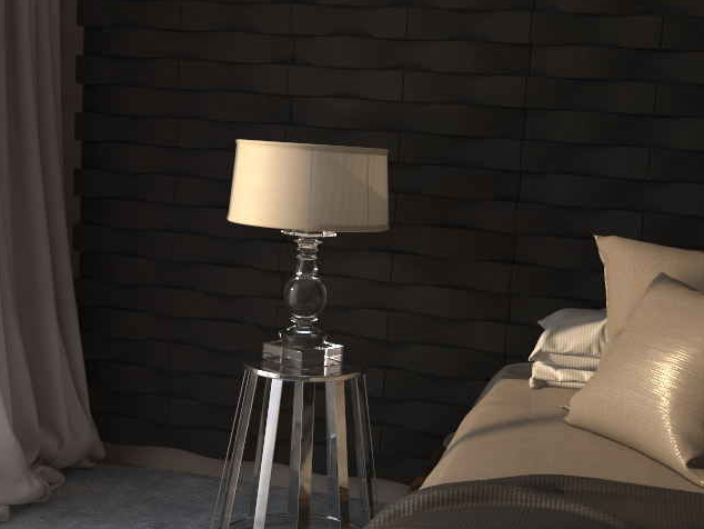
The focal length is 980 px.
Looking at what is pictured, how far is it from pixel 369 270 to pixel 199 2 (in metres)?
1.08

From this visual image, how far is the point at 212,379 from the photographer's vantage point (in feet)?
11.5

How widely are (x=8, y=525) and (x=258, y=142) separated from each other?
58.1 inches

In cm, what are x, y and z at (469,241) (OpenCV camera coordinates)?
(38, -7, 318)

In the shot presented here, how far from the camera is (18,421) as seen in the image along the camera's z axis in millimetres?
3276

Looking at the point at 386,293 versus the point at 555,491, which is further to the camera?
the point at 386,293

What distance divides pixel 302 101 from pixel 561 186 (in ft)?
3.02

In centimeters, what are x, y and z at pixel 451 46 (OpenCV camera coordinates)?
(32, -70, 313)

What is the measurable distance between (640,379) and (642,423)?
98 mm

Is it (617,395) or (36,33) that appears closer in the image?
(617,395)

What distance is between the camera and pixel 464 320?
3.23 metres

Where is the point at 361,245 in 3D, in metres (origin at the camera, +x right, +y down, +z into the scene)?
(0.03, -0.06, 3.30)

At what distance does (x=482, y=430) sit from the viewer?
2.37 m

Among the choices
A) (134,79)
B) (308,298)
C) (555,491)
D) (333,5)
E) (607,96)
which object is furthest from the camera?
(134,79)

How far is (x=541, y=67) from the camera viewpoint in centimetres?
309

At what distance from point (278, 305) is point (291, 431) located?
451mm

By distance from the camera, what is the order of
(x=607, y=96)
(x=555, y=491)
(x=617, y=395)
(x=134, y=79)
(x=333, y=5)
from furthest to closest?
(x=134, y=79) > (x=333, y=5) > (x=607, y=96) > (x=617, y=395) > (x=555, y=491)

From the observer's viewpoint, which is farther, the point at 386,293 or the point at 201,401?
the point at 201,401

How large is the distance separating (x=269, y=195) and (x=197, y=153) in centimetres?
91

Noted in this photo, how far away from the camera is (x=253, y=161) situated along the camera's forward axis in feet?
8.72

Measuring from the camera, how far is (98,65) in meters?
3.52

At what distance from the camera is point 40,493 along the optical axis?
10.5 ft

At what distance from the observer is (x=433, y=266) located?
10.7ft
